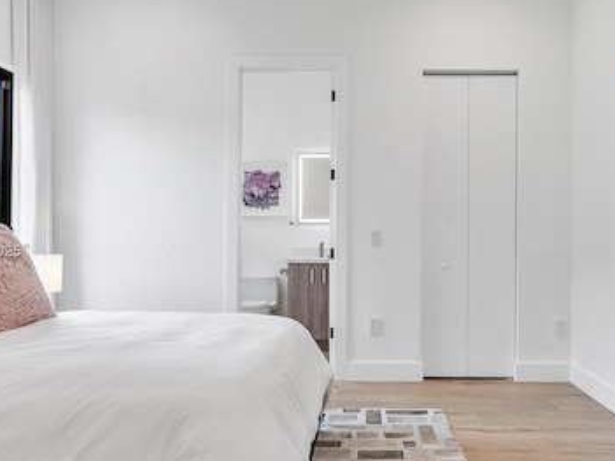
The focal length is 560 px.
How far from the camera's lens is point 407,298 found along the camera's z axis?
405 cm

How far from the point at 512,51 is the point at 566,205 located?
1195mm

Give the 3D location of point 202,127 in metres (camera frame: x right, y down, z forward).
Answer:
(-0.76, -0.75, 4.26)

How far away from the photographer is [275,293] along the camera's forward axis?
6087 mm

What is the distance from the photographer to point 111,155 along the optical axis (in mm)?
4313

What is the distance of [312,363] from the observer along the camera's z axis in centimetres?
241

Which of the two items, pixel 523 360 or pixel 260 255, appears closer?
pixel 523 360

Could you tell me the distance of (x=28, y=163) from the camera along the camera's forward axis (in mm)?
4067

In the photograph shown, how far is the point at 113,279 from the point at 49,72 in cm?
156

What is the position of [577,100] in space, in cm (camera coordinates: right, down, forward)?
(193, -92, 390)

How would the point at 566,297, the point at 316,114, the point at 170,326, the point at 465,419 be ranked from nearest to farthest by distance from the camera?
1. the point at 170,326
2. the point at 465,419
3. the point at 566,297
4. the point at 316,114

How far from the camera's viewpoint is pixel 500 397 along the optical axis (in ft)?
11.7

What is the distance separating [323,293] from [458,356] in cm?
175

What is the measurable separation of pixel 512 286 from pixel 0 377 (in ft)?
11.2

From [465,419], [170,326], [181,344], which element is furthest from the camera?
[465,419]

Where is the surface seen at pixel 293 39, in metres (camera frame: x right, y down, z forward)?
(-0.09, -1.39, 4.19)

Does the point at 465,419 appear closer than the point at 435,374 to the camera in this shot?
Yes

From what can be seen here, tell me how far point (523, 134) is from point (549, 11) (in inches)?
35.5

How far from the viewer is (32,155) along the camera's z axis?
4088 millimetres

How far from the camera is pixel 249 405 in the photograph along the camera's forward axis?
1427 millimetres

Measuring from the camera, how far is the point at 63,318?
105 inches

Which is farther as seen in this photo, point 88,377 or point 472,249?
point 472,249

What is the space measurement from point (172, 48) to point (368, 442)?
3105 mm
